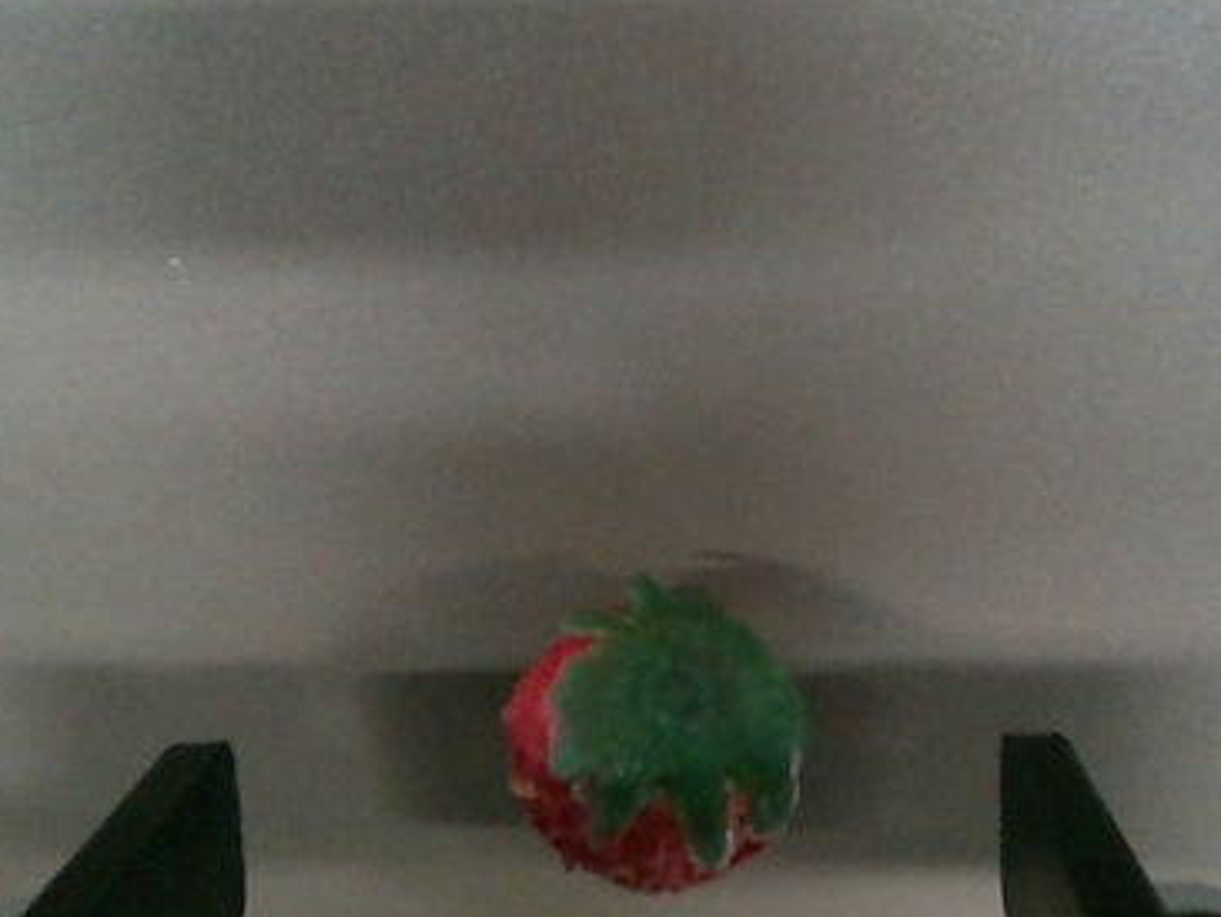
The small red strawberry at (657, 717): how wide, in inches? Number only. 1.2
